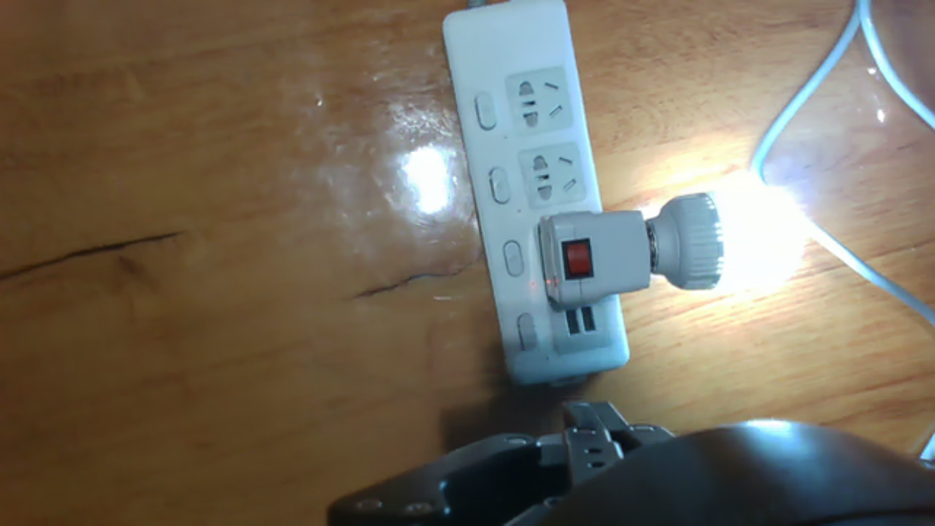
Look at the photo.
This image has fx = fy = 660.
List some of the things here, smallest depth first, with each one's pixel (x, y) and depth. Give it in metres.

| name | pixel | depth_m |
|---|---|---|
| white power strip | [514, 75] | 0.367 |
| lit light bulb | [763, 231] | 0.406 |

